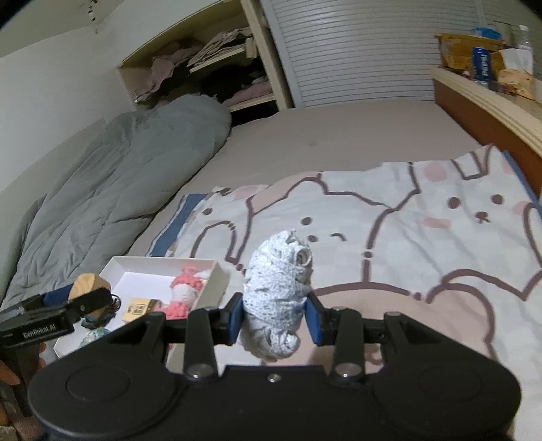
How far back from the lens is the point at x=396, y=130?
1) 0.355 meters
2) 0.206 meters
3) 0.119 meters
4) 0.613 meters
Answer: 4
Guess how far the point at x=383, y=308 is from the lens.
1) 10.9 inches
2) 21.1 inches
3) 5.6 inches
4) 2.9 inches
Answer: 1
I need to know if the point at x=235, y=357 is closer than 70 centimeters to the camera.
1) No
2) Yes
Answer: 2
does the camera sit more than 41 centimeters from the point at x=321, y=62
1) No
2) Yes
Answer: 2
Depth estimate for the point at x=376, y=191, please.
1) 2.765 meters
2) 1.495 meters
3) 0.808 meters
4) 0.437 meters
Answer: 4
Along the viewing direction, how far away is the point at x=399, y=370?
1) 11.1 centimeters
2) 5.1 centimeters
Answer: 2
